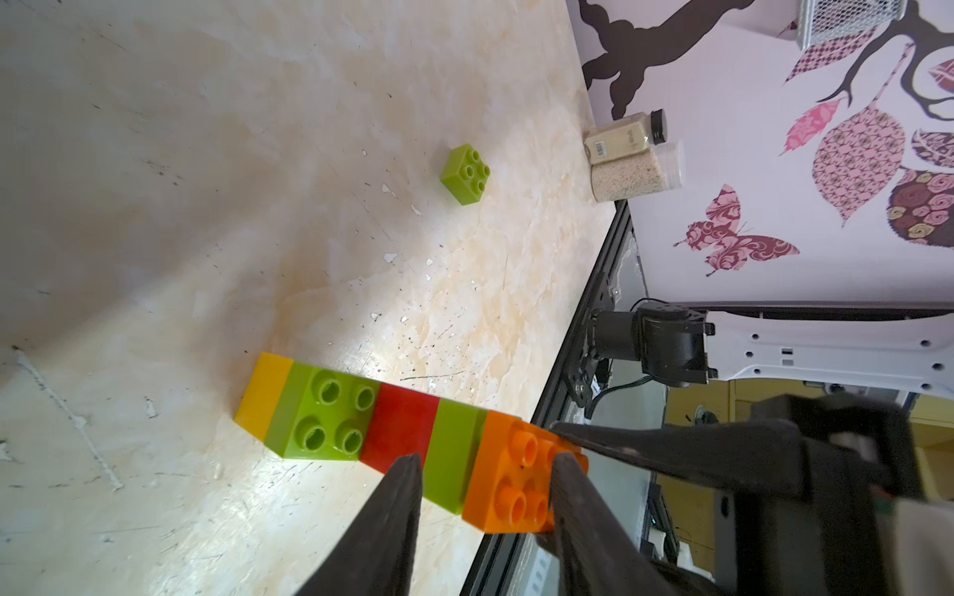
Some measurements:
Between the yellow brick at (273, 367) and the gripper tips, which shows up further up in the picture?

the yellow brick at (273, 367)

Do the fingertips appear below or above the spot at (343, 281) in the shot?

below

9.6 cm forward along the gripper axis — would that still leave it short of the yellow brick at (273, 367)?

no

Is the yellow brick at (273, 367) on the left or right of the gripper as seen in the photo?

left

